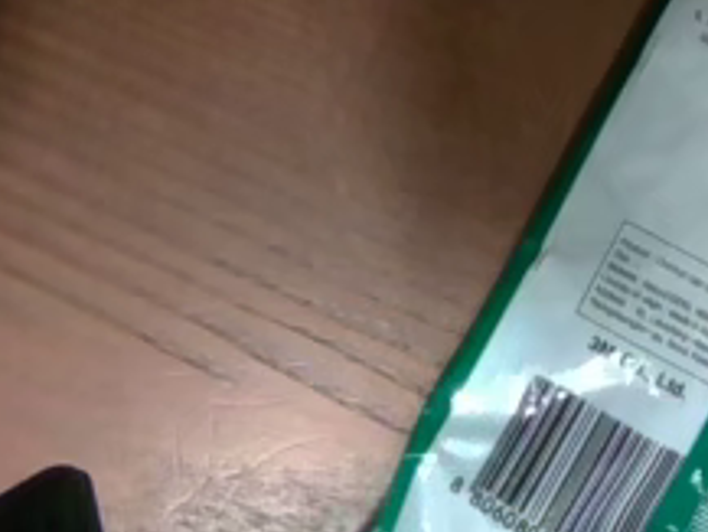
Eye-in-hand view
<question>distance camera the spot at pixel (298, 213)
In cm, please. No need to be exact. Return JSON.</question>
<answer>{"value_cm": 24}</answer>
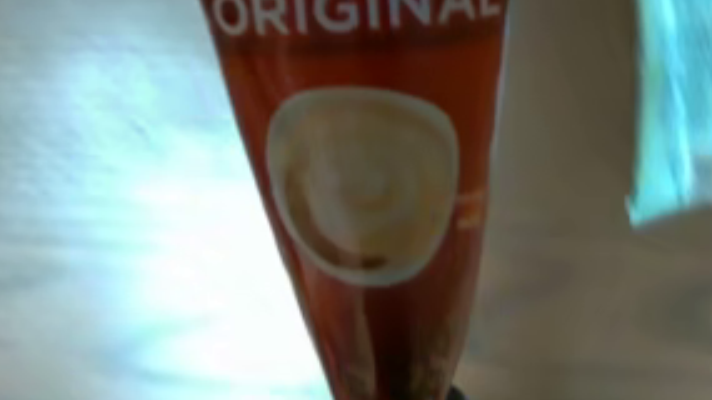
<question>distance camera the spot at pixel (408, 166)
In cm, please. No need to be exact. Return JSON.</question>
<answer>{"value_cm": 7}</answer>
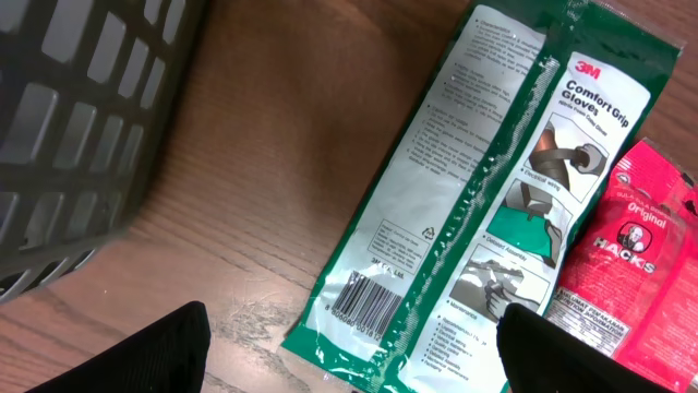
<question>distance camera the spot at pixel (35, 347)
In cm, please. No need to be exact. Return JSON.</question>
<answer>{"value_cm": 23}</answer>
